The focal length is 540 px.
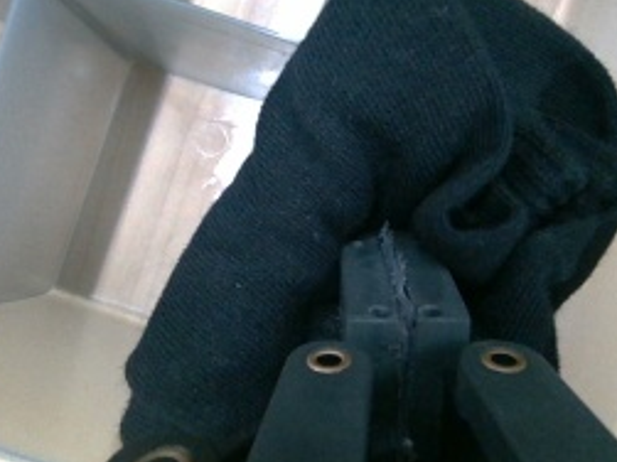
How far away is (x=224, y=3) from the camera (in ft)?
0.510

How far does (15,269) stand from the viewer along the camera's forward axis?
0.440 ft

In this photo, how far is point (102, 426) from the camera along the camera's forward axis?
8.0 cm

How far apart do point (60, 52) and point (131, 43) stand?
1.9 centimetres

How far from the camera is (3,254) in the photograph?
127 millimetres

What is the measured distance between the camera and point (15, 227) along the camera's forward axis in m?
0.129

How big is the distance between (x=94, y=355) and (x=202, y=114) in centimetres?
7.2

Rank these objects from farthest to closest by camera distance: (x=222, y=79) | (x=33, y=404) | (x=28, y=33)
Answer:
(x=222, y=79) > (x=28, y=33) > (x=33, y=404)

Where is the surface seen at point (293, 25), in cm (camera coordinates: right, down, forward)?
(-0.4, -5.8, 15.3)

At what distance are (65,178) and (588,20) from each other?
0.455 ft

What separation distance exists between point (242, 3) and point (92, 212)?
7.3cm

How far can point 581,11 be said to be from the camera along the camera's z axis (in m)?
0.138

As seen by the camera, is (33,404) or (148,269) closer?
(33,404)

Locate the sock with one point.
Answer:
[399, 136]

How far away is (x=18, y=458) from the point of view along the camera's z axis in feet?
0.233

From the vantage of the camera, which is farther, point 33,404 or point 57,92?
point 57,92

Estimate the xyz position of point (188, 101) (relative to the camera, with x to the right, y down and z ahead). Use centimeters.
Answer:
(-3.4, -3.7, 15.4)

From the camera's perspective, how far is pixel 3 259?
128 millimetres
